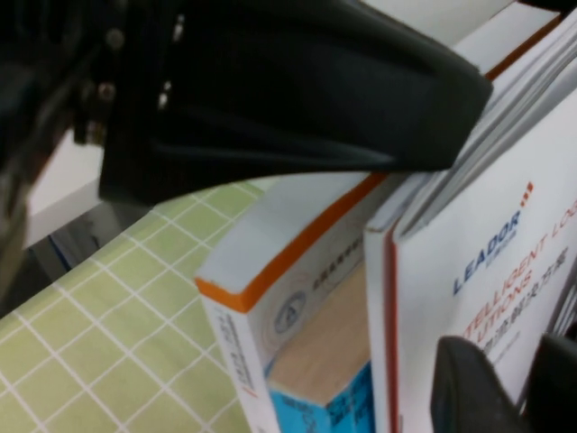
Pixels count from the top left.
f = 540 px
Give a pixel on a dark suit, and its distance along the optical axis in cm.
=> Can't see any dark suit.
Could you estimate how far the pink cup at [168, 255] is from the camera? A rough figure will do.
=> Not found.
Where in the image do you see a book, and how far from the camera (in cm)?
=> [487, 271], 16 cm
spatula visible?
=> Nope.
